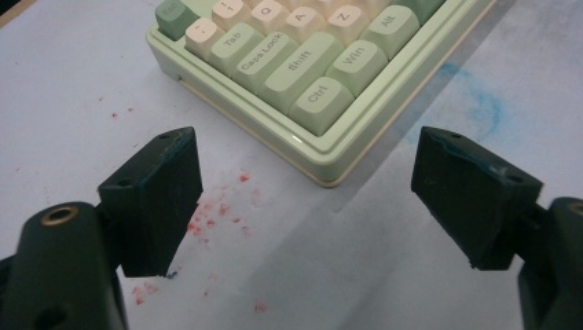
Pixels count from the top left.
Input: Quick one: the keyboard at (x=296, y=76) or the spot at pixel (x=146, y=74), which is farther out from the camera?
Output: The spot at pixel (x=146, y=74) is further away.
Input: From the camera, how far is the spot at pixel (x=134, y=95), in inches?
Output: Approximately 7.7 inches.
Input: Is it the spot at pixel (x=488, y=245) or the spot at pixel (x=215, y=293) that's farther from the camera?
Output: The spot at pixel (x=215, y=293), I'd say.
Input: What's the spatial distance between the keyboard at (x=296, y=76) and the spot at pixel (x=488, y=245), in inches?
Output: Just about 3.5 inches.
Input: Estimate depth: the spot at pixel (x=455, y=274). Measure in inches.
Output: I'd say 4.1 inches.
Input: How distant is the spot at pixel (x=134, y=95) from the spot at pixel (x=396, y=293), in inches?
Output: I get 7.5 inches.
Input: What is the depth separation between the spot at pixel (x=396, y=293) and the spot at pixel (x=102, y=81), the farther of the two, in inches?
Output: Roughly 4.2 inches.
